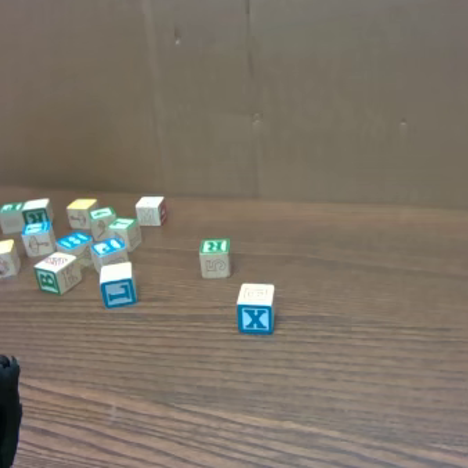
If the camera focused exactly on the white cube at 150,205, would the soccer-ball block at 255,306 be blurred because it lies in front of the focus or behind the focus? in front of the focus
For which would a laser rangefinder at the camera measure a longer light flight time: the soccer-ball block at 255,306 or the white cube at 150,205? the white cube
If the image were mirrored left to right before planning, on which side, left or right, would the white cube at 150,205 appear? right
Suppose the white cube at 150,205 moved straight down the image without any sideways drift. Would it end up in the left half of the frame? yes
